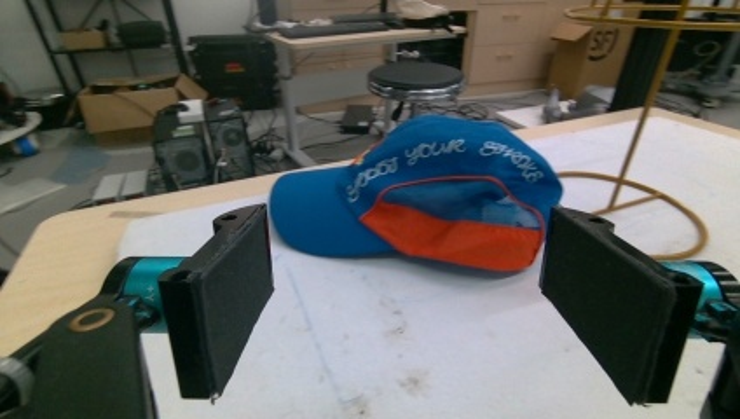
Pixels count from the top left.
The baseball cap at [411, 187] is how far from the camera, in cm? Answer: 31.5 cm
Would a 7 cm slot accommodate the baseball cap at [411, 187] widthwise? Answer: no
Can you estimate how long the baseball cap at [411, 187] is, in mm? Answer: 258 mm
